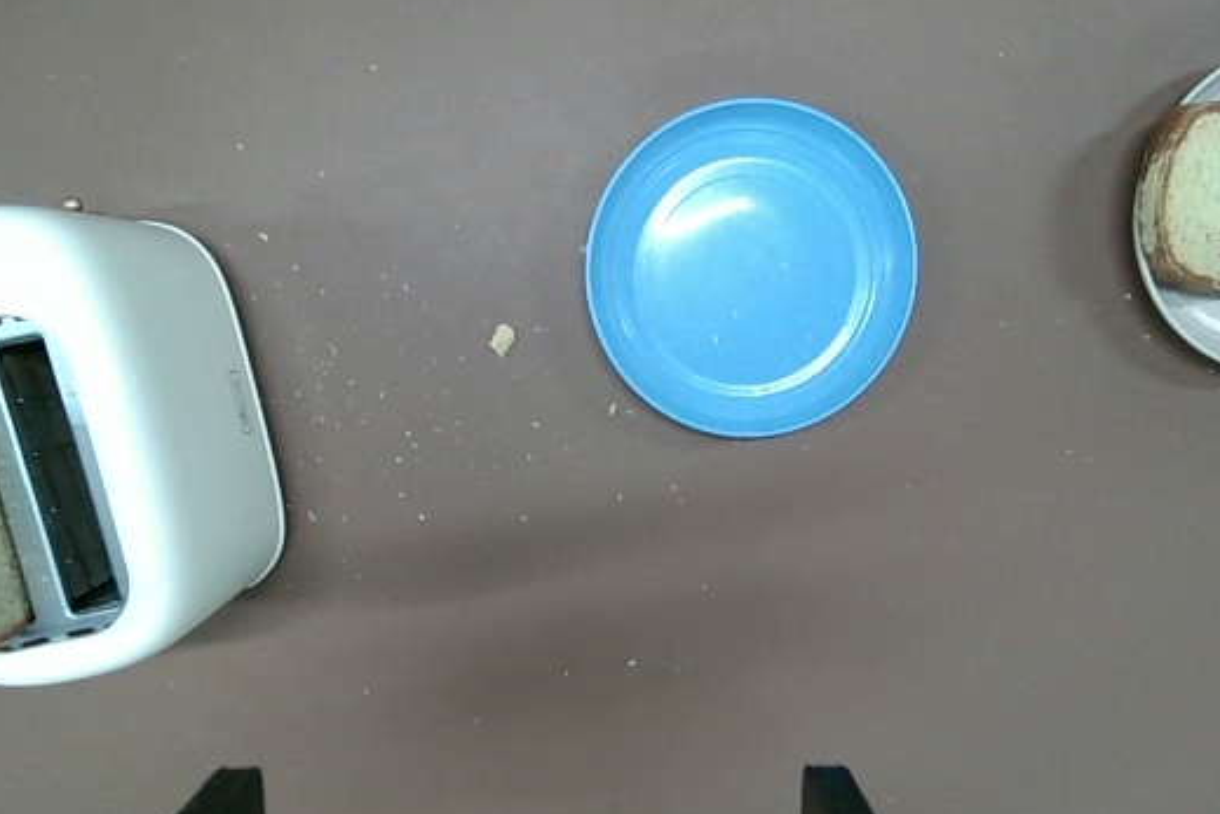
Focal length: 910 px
[request] In image coordinates, is the blue plate at column 751, row 245 located right or left of the toaster?
[reply] right
[request] Based on the photo, is the blue plate at column 751, row 245 too wide to grip with fingers that open to 100 mm?
[reply] yes
